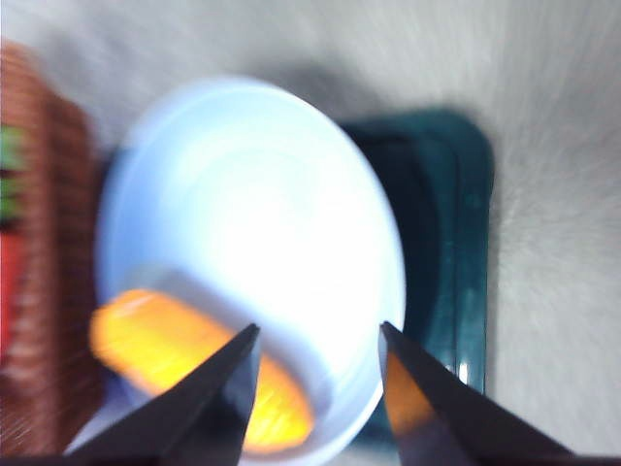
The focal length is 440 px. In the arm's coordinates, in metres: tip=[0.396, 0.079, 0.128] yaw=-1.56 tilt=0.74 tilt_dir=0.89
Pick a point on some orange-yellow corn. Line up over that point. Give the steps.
Orange-yellow corn: pixel (149, 337)
Spot straight below the gripper: (435, 311)
Offset right in the picture ≈ -0.134 m
Offset up in the picture ≈ -0.019 m
Picture right, in the arm's axes = (cos(yaw), sin(yaw)) = (cos(-1.56), sin(-1.56)) = (0.011, -1.000)
Picture up, in the arm's axes = (-sin(yaw), cos(yaw)) = (1.000, 0.011)
Move = offset right × picture right + offset up × picture up = -0.134 × (0.011, -1.000) + (-0.019) × (1.000, 0.011) = (-0.020, 0.134) m
Goal = tip + move = (0.396, 0.079) + (-0.020, 0.134) = (0.376, 0.213) m
Distance to move = √((-0.020)² + 0.134²) = 0.135 m
Lined up to begin with (within 0.02 m)? 0.135 ≥ 0.02, so no
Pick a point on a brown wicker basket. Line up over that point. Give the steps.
Brown wicker basket: pixel (50, 374)
Spot straight below the gripper: (435, 311)
Offset right in the picture ≈ -0.223 m
Offset up in the picture ≈ -0.049 m
Picture right, in the arm's axes = (cos(yaw), sin(yaw)) = (cos(-1.56), sin(-1.56)) = (0.011, -1.000)
Picture up, in the arm's axes = (-sin(yaw), cos(yaw)) = (1.000, 0.011)
Move = offset right × picture right + offset up × picture up = -0.223 × (0.011, -1.000) + (-0.049) × (1.000, 0.011) = (-0.051, 0.222) m
Goal = tip + move = (0.396, 0.079) + (-0.051, 0.222) = (0.345, 0.301) m
Distance to move = √((-0.051)² + 0.222²) = 0.228 m
Lined up to begin with (within 0.02 m)? 0.228 ≥ 0.02, so no
